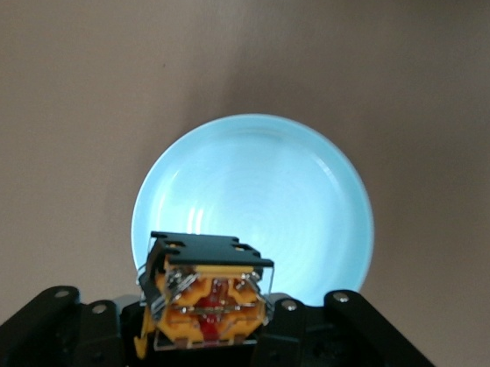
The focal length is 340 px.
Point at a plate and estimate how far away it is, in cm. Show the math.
Location: (252, 192)
Edges: (145, 179), (372, 227)
Size in pixels = √((372 - 145)² + (227 - 179)²) = 232 px
Real size ≈ 18.0 cm
Depth = focal length × real size / size in pixels = 340 × 18.0 / 232 = 26.4 cm
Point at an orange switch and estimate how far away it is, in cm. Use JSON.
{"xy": [204, 297], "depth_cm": 9.9}
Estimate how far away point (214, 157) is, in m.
0.271
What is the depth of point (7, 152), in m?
0.276
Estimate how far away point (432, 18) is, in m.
0.280
